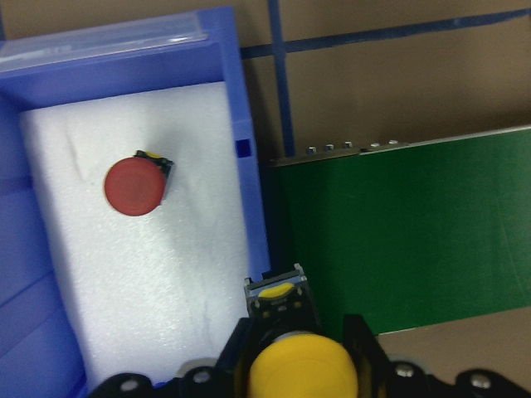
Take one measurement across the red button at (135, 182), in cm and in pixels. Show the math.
True size ≈ 3.8 cm
Endpoints: (106, 174), (164, 191)
Size in pixels = √((164 - 106)² + (191 - 174)²) = 60 px
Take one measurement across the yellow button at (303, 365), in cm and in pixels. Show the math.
True size ≈ 3.5 cm
Endpoints: (252, 365), (353, 365)
Size in pixels = 353 - 252 = 101 px
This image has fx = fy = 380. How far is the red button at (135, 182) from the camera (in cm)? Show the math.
Distance from the camera = focal length · true size / size in pixels = 380 · 3.8 / 60 = 24.1 cm
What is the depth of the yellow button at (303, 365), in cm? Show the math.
Distance from the camera = focal length · true size / size in pixels = 380 · 3.5 / 101 = 13.2 cm
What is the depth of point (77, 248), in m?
0.327
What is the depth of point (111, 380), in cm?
10.8
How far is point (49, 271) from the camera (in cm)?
32.5
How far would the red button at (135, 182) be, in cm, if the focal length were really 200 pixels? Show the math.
Distance from the camera = focal length · true size / size in pixels = 200 · 3.8 / 60 = 12.7 cm
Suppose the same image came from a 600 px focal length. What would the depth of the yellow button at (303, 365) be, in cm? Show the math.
Distance from the camera = focal length · true size / size in pixels = 600 · 3.5 / 101 = 20.8 cm
